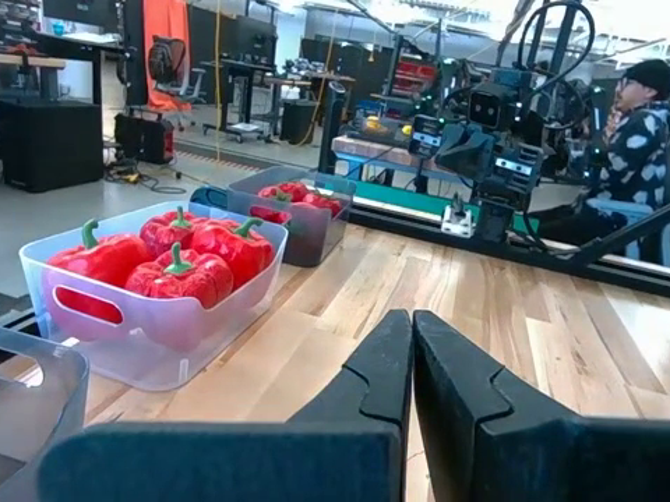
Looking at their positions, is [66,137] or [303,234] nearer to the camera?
[303,234]

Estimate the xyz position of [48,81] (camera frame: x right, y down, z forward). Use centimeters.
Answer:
(-210.2, -124.9, 349.9)

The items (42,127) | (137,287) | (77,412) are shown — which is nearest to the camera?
(77,412)

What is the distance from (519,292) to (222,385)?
424 millimetres

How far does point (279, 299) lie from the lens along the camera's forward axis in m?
0.495

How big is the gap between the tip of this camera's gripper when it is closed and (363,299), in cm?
41.6

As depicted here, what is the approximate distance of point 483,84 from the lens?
0.558m

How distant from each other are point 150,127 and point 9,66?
1029mm

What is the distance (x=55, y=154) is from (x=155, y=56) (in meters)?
1.443

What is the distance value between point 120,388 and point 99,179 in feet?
12.627

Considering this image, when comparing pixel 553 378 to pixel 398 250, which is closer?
pixel 553 378

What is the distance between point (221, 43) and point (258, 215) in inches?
171.37

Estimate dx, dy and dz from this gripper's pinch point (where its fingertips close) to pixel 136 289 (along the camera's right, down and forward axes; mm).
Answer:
(-160, 7, 224)

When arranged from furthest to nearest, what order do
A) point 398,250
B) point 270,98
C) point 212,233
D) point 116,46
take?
1. point 270,98
2. point 116,46
3. point 398,250
4. point 212,233

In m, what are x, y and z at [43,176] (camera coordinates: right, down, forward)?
(-2.008, -0.517, 3.293)

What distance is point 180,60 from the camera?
428.6cm

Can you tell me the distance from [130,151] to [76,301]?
4304mm

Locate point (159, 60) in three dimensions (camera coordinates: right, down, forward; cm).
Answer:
(-158.3, -173.3, 425.1)

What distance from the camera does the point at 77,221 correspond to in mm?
2939

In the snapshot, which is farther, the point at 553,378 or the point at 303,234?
the point at 303,234

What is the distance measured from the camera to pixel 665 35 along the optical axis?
3484 millimetres

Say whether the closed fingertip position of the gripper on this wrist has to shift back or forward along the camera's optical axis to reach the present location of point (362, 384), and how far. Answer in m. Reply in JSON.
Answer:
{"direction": "back", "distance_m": 0.041}

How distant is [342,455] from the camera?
0.035m

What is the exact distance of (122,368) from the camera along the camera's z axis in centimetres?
34.1

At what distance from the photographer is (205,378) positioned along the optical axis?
35.8 centimetres

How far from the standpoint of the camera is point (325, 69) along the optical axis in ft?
14.168

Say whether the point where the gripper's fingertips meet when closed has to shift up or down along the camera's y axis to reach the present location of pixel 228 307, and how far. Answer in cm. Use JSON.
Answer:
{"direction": "down", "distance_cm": 2.6}
